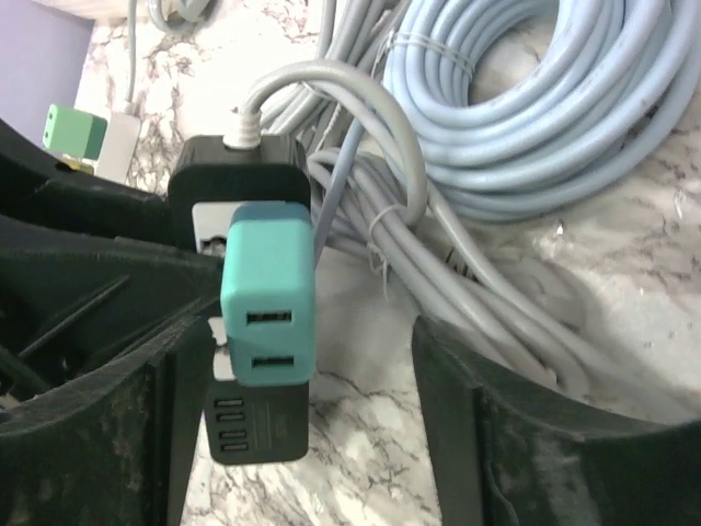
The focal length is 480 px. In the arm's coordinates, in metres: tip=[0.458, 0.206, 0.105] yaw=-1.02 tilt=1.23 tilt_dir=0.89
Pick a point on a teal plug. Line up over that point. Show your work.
Teal plug: at (267, 278)
Spot straight below the gripper: (310, 326)
Error right in the picture ≈ 0.006 m (measured parallel to the ground, though from here the point appears left of the landing spot)
Error up in the picture ≈ 0.012 m
Picture right, in the arm's axes = (cos(yaw), sin(yaw)) = (cos(-1.02), sin(-1.02)) = (0.523, -0.852)
Picture up, in the arm's axes = (-sin(yaw), cos(yaw)) = (0.852, 0.523)
Move = error right × picture right + error up × picture up = 0.006 × (0.523, -0.852) + 0.012 × (0.852, 0.523) = (0.013, 0.001) m
Goal = tip + move = (0.458, 0.206) + (0.013, 0.001) = (0.471, 0.207) m
Length of the move = √(0.013² + 0.001²) = 0.013 m
Lined up before moving (within 0.02 m)? 0.013 < 0.02, so yes
